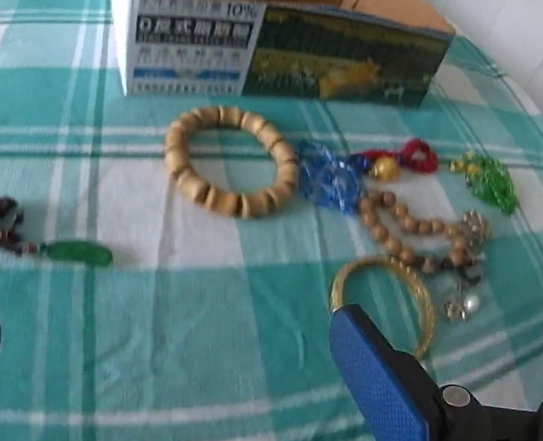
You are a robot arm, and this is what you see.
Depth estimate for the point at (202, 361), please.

0.178 m

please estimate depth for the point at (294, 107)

0.315 m

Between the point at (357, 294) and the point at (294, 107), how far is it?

0.157 m

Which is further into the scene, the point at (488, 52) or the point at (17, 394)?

the point at (488, 52)

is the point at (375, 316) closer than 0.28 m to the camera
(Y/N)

Y

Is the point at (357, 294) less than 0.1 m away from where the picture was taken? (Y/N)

N

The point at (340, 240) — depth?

0.247 m

